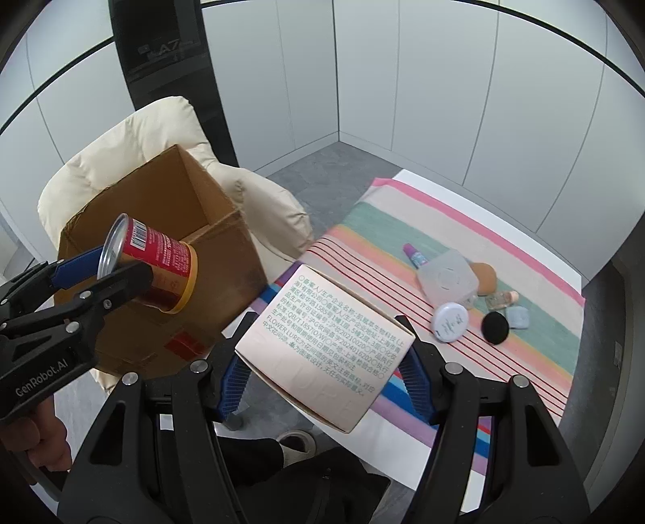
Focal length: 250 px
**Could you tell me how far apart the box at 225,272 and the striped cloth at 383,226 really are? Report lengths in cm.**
29.5 centimeters.

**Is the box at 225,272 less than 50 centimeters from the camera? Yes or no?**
Yes.

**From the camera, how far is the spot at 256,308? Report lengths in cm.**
36.5 centimeters.

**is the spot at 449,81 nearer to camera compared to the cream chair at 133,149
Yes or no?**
No.

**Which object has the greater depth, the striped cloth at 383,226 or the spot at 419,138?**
The spot at 419,138.

